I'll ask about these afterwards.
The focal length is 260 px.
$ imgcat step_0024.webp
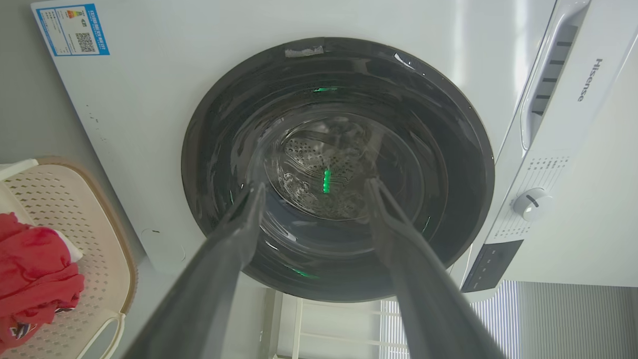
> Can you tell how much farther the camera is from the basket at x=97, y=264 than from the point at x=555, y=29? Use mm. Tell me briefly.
Close to 144 millimeters.
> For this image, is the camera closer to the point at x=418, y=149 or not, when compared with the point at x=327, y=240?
Yes.
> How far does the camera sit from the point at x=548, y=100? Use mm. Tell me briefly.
Estimated at 343 millimeters.
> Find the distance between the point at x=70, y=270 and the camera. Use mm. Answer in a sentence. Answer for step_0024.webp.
The depth is 393 millimeters.
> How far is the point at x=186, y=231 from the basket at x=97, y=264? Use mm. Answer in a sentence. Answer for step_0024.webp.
They're about 165 millimeters apart.
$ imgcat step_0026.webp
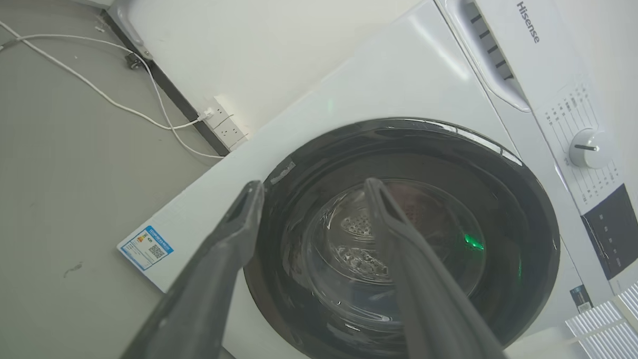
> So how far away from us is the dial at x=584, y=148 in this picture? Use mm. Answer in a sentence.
I'd say 351 millimeters.
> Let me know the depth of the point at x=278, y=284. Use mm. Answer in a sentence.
The depth is 481 millimeters.
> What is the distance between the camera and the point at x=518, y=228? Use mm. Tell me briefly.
Close to 375 millimeters.
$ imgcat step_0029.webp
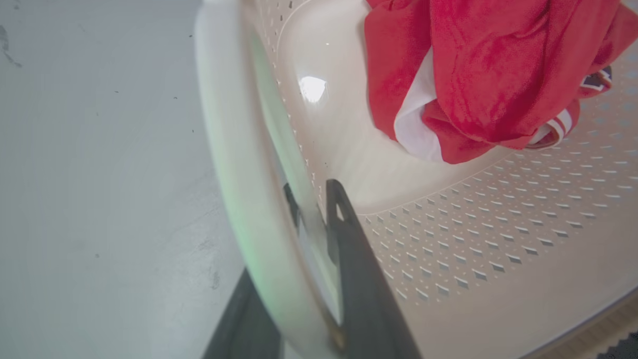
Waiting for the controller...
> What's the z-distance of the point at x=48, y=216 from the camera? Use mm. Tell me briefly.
Maybe 227 millimeters.
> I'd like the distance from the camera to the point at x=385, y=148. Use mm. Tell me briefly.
Approximately 259 millimeters.
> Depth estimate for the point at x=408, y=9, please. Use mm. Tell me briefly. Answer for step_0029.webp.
184 millimeters, roughly.
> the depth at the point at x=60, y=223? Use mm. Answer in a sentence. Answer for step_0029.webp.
I'd say 230 millimeters.
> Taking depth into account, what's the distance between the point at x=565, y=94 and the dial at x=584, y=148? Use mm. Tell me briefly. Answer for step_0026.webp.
About 83 millimeters, straight-line.
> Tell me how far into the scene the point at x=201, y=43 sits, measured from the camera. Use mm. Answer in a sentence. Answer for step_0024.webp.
It's roughly 353 millimeters from the lens.
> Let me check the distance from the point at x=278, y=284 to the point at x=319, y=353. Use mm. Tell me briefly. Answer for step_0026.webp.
About 168 millimeters.
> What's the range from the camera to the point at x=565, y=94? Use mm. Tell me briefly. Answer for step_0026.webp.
Roughly 343 millimeters.
